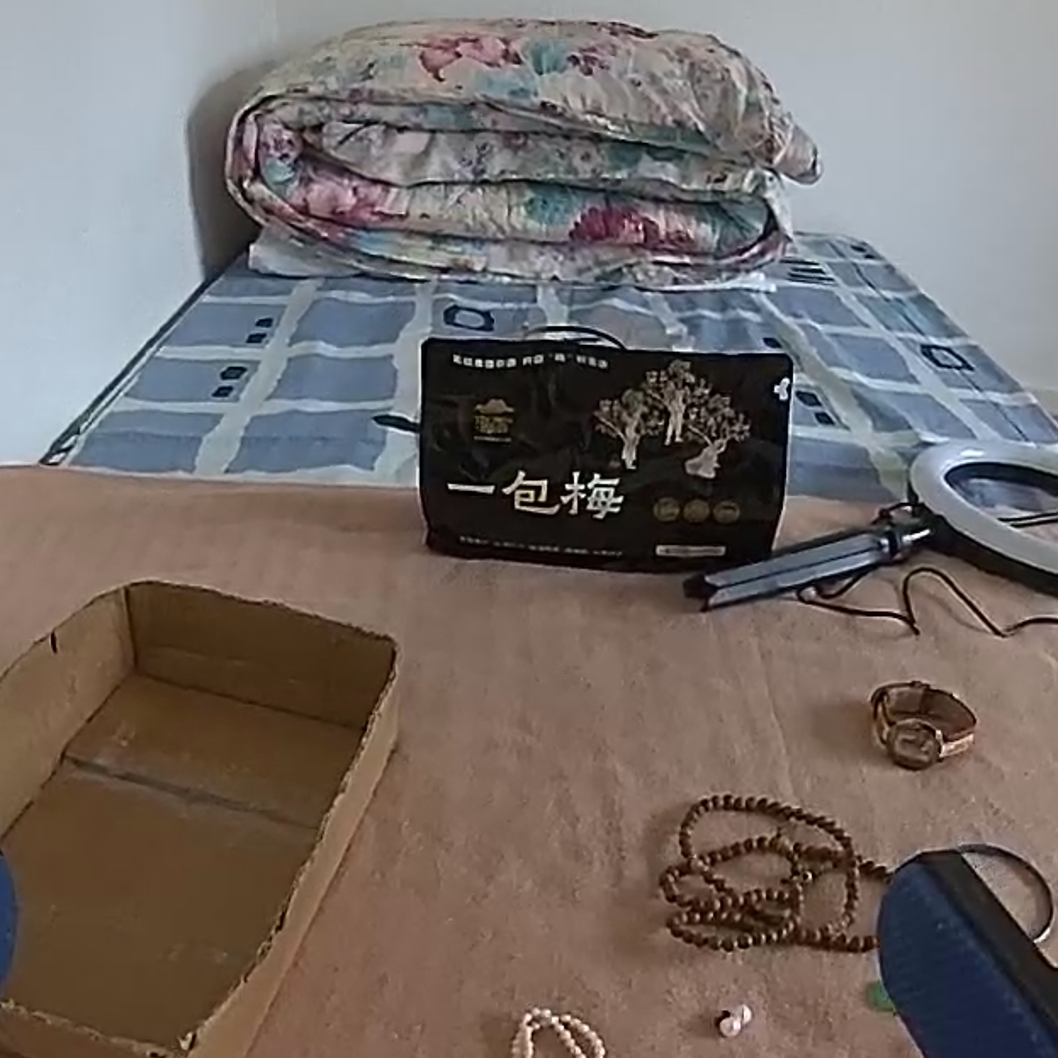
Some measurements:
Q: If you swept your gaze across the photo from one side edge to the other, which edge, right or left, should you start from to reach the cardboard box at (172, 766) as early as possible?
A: left
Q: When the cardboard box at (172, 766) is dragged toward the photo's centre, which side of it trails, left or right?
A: left
